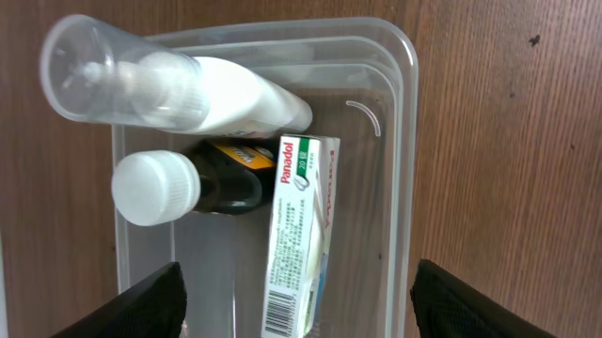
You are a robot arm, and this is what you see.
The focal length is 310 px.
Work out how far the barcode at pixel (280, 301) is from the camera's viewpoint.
17.4 centimeters
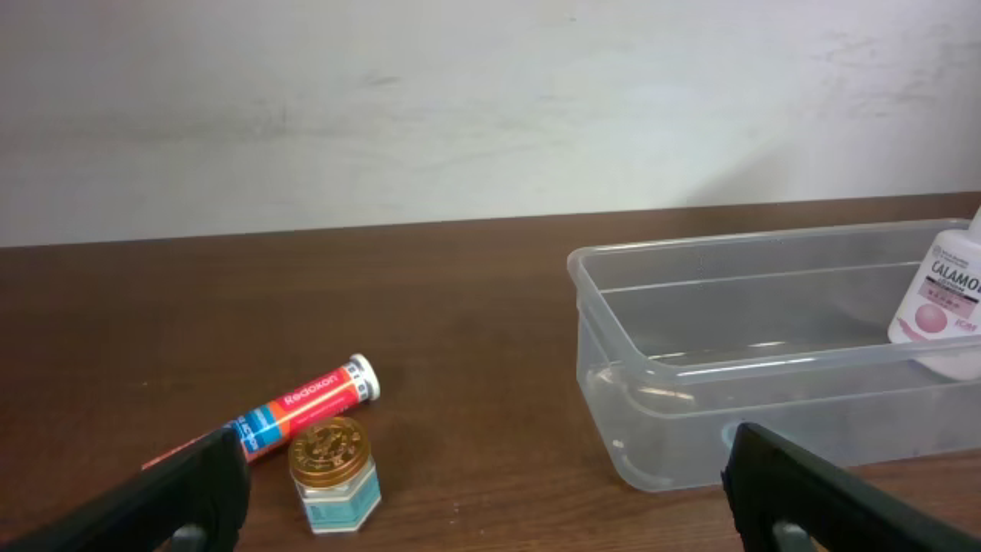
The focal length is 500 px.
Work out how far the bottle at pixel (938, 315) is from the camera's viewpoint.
34.0 centimeters
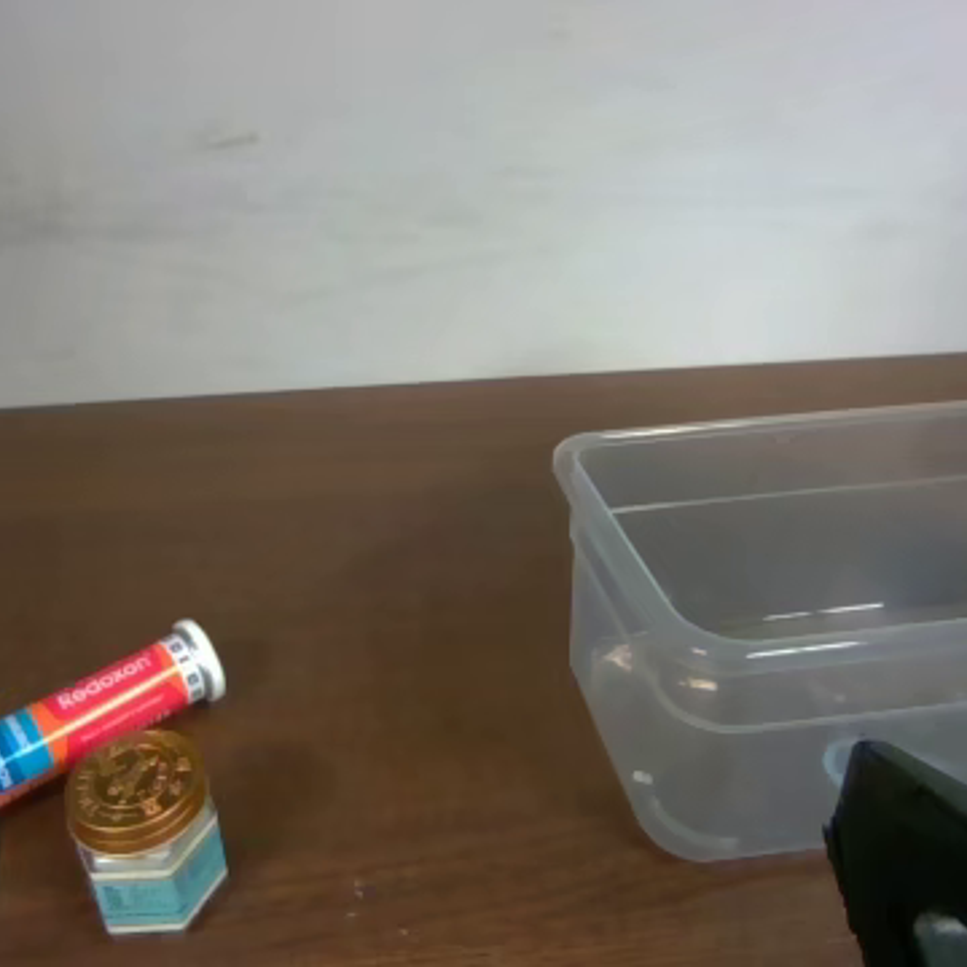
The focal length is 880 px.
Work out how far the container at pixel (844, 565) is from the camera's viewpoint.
37.5 centimeters
